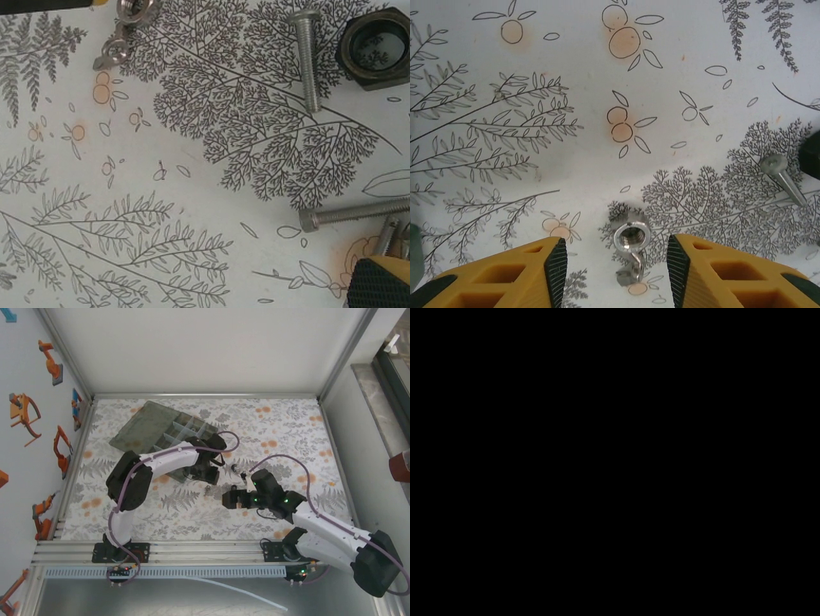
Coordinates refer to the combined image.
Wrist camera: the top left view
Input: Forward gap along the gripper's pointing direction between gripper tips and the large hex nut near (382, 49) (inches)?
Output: 2.8 inches
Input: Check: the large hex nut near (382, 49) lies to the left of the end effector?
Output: no
